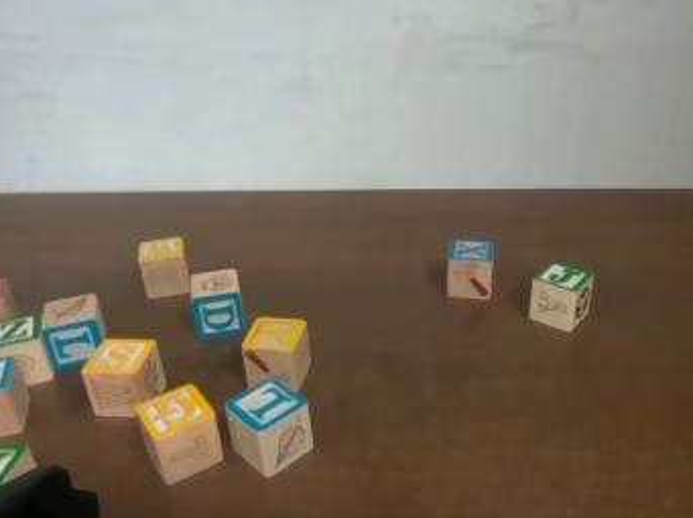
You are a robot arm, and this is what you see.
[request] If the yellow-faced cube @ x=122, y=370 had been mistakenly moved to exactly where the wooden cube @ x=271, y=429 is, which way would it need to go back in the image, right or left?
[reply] Left
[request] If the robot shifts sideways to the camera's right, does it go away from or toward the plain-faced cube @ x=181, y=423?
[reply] Away from
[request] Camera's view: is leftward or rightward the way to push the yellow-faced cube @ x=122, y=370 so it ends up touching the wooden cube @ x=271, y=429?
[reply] Rightward
